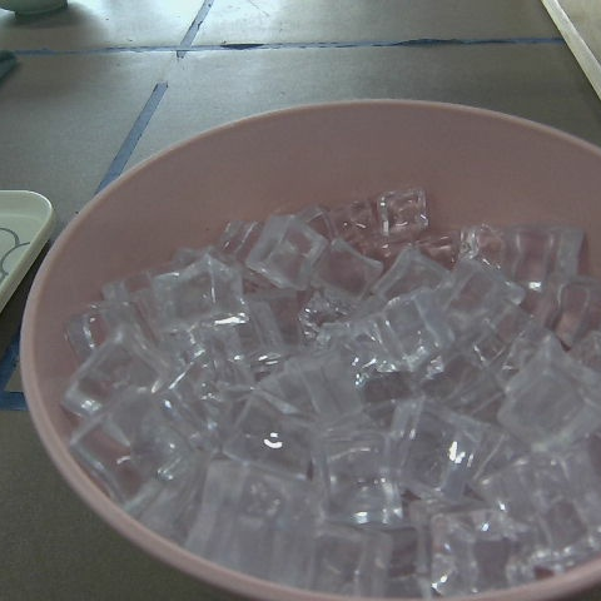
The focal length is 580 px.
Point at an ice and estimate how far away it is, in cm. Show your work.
Pixel: (286, 251)
Edge pixels: (259, 236), (312, 265)
Size in the image = sqrt((312 - 259)^2 + (265 - 236)^2) = 60 px
Actual size: about 2.6 cm
Distance from the camera = focal length * actual size / size in the image = 580 * 2.6 / 60 = 25.1 cm
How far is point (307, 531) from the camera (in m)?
0.139
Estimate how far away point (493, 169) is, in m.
0.240
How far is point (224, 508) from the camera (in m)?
0.142
